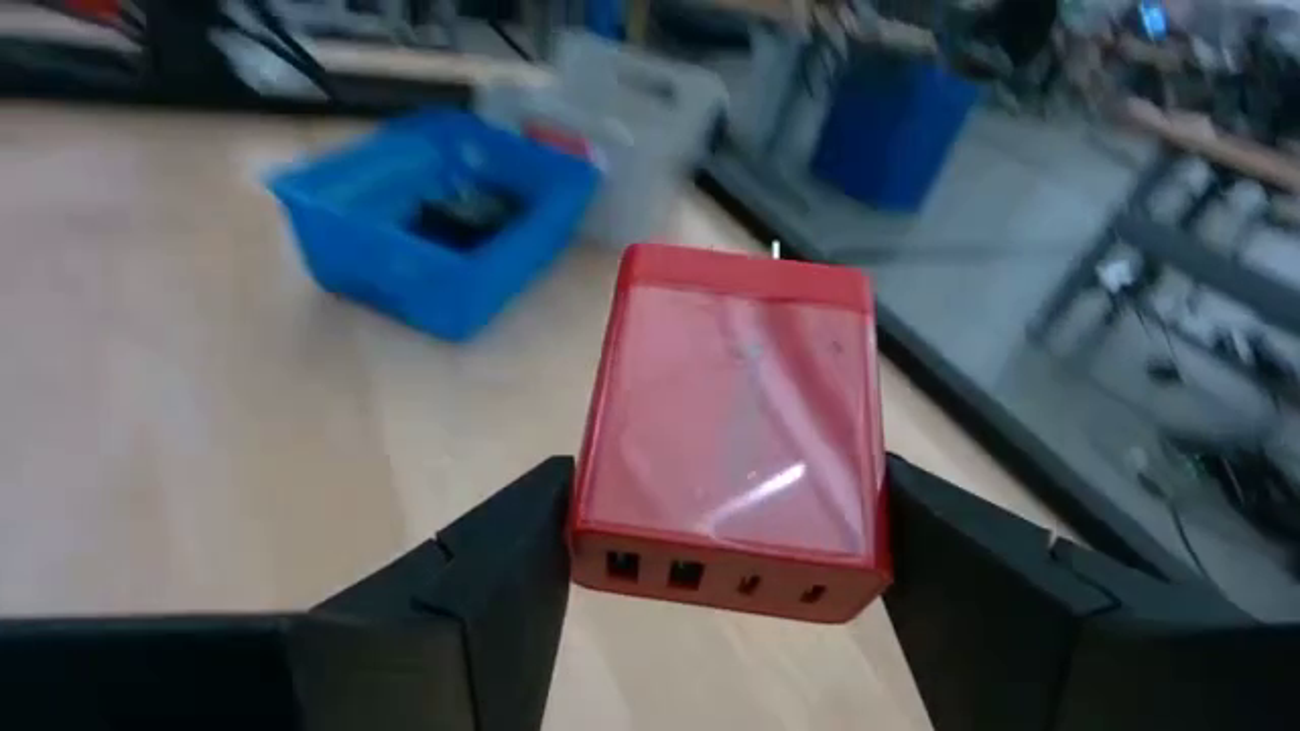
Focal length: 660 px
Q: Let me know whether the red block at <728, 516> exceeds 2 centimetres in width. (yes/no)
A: Yes
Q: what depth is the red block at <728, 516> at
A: Approximately 0.089 metres
